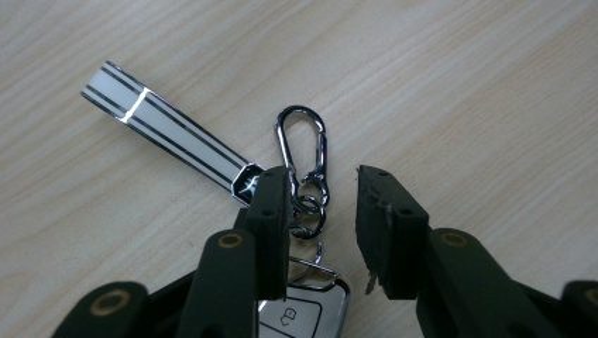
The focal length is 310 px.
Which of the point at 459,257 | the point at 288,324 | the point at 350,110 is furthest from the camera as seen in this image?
the point at 350,110

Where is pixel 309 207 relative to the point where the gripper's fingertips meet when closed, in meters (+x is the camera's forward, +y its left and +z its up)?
(0.011, 0.005, -0.008)

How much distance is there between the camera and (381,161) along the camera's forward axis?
130 millimetres

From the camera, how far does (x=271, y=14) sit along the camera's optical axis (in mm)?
145

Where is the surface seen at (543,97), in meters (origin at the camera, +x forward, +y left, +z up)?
(0.134, -0.108, 0.032)

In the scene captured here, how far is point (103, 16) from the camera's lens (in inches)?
5.80

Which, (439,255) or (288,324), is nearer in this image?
(439,255)

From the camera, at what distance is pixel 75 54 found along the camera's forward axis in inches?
5.65

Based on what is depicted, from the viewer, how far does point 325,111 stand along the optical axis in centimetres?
13.5

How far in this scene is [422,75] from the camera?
137mm

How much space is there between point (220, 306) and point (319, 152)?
87 millimetres

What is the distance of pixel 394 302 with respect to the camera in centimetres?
11.9

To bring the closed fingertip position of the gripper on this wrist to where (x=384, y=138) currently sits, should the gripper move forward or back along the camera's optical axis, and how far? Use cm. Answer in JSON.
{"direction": "forward", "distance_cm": 1.9}

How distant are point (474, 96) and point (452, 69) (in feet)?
0.051

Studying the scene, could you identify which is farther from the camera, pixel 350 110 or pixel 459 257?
pixel 350 110

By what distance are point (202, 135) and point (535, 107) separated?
0.474 ft

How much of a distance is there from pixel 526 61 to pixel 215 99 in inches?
5.58

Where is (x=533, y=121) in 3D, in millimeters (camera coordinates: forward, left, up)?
(132, -102, 21)

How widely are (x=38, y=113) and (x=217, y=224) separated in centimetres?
9.8

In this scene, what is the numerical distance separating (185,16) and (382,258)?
0.141 meters

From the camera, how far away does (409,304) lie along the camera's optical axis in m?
0.119

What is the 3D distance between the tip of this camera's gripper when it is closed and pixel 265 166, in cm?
3.1

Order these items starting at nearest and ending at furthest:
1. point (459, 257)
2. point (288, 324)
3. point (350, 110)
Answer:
point (459, 257), point (288, 324), point (350, 110)

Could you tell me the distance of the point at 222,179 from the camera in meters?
0.126

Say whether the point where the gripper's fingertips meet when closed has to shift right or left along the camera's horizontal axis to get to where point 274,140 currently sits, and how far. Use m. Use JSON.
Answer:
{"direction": "left", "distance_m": 0.020}

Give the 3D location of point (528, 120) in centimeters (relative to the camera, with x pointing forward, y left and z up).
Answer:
(13.2, -10.0, 2.1)

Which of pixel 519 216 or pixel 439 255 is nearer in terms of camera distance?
pixel 439 255
